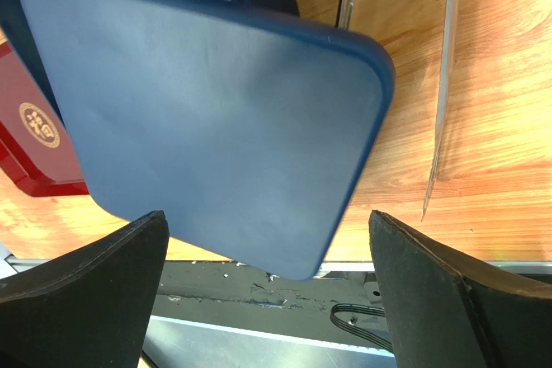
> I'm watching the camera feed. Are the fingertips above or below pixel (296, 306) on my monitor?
above
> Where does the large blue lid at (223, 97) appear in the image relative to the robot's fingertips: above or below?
above
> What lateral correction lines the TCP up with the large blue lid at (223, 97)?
21 mm to the left
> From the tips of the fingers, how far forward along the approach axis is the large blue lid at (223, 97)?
59 mm
